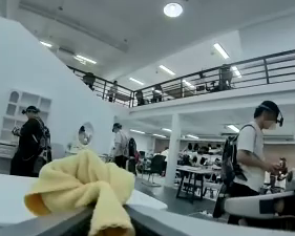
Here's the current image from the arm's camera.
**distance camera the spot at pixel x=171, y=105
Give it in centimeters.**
533.5 centimeters

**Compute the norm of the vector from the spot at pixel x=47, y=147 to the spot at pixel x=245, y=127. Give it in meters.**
2.758 meters

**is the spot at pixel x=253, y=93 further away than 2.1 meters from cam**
yes

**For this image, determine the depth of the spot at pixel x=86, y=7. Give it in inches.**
194.7 inches

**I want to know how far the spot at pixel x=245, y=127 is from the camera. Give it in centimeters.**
148.5 centimeters

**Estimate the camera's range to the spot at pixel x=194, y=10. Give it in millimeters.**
4922 millimeters

